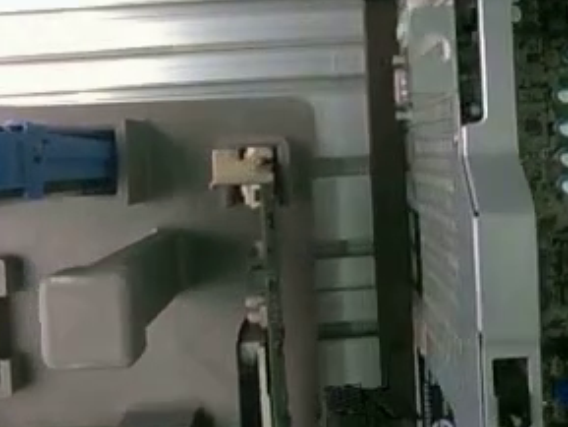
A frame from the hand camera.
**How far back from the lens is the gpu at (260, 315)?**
299 mm.

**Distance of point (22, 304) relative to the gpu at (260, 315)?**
143 mm.

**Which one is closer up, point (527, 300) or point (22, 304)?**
Point (527, 300).

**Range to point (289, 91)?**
374 mm.

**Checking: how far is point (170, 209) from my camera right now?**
375 mm.

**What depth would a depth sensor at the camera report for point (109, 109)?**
372 mm.

